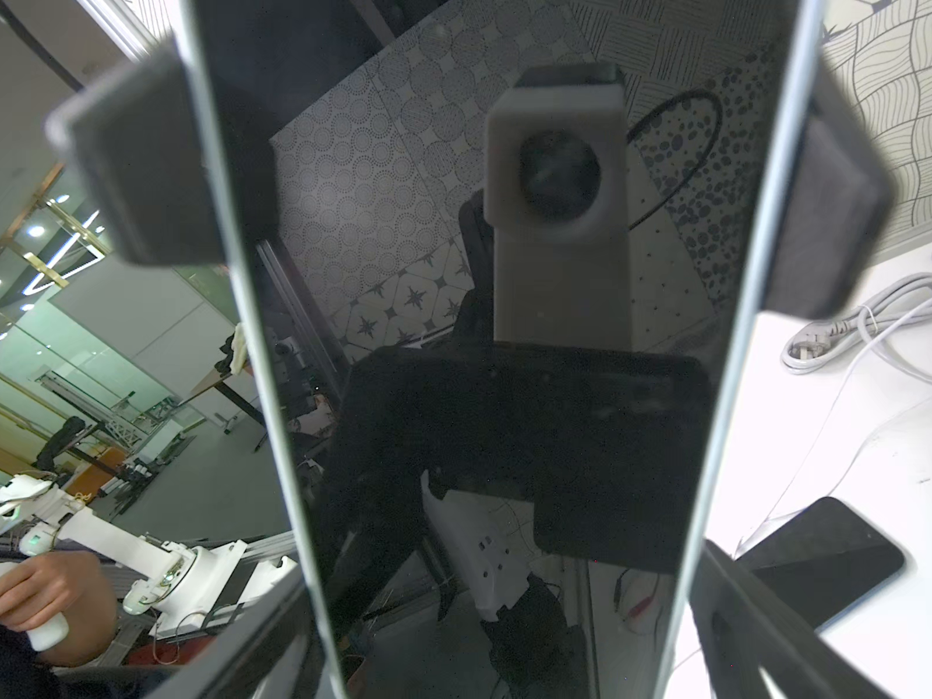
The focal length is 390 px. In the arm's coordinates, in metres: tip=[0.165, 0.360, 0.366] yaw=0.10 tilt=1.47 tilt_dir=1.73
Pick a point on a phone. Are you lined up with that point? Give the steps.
Phone: pixel (824, 561)
Spot straight below the gripper: (512, 565)
Error right in the picture ~ 0.119 m
Error up in the picture ~ 0.136 m
Picture right, in the arm's axes = (cos(yaw), sin(yaw)) = (cos(0.10), sin(0.10)) = (0.995, 0.100)
Picture up, in the arm's axes = (-sin(yaw), cos(yaw)) = (-0.100, 0.995)
Move = error right * picture right + error up * picture up = 0.119 * (0.995, 0.100) + 0.136 * (-0.100, 0.995) = (0.105, 0.147) m
New position = tip + move = (0.165, 0.360) + (0.105, 0.147) = (0.270, 0.507) m
Length of the move = sqrt(0.105**2 + 0.147**2) = 0.181 m
Lined up (within 0.02 m)? 0.181 >= 0.02, so no
